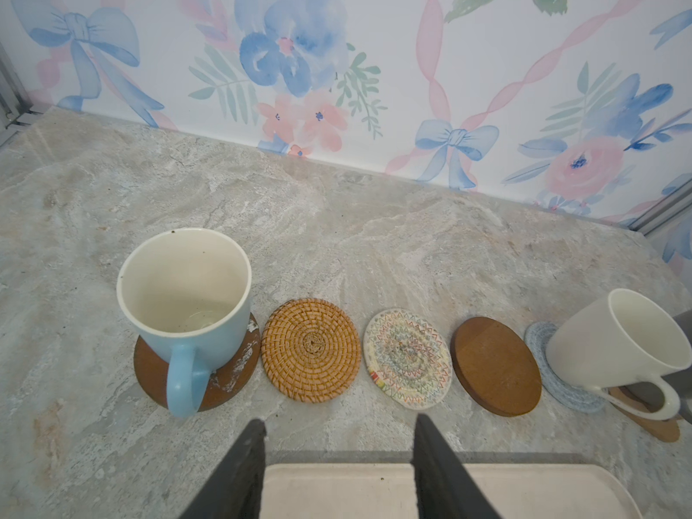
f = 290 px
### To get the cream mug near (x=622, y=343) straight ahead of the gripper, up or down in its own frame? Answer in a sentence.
For pointing at the cream mug near (x=622, y=343), the required vertical shift in the gripper's frame is down.

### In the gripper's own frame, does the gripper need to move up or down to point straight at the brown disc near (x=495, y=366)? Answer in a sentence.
In the gripper's frame, the vertical direction toward the brown disc near (x=495, y=366) is down.

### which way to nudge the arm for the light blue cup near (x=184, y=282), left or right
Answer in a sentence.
Relative to the end effector, the light blue cup near (x=184, y=282) falls on the left.

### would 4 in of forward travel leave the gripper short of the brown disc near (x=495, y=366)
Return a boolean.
true

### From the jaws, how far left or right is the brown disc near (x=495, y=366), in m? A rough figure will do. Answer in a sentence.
With respect to the gripper tips, the lateral displacement of the brown disc near (x=495, y=366) is 0.19 m to the right.

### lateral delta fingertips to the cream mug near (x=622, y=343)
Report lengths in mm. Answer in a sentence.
In the left-right direction, the cream mug near (x=622, y=343) is displaced from the claw by 280 mm to the right.

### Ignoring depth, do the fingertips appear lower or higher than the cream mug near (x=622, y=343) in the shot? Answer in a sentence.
The fingertips are lower in the shot.

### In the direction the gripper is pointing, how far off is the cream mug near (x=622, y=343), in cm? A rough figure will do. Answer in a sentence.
The along-axis distance from the fingertips to the cream mug near (x=622, y=343) works out to 15 cm.

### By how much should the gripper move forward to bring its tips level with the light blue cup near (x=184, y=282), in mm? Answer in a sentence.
The forward distance from the fingertips along the gripper's pointing direction to the light blue cup near (x=184, y=282) is 156 mm.

